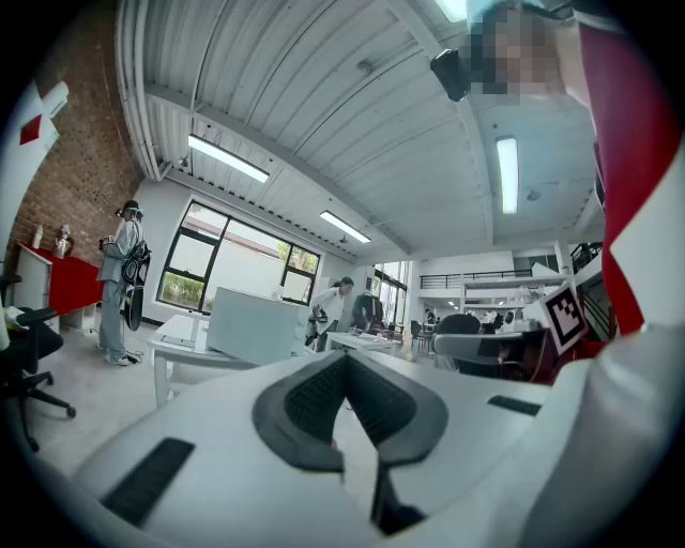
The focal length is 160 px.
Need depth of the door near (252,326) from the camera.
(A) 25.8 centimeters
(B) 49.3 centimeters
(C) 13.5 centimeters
B
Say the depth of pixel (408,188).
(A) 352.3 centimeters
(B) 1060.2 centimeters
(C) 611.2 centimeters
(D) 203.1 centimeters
D
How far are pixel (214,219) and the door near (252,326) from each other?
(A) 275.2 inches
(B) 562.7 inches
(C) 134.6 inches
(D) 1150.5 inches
C
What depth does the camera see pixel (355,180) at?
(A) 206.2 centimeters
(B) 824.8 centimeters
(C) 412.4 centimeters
A
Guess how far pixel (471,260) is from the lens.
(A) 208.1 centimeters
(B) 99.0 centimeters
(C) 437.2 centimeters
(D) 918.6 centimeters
C
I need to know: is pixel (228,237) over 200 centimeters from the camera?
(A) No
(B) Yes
B
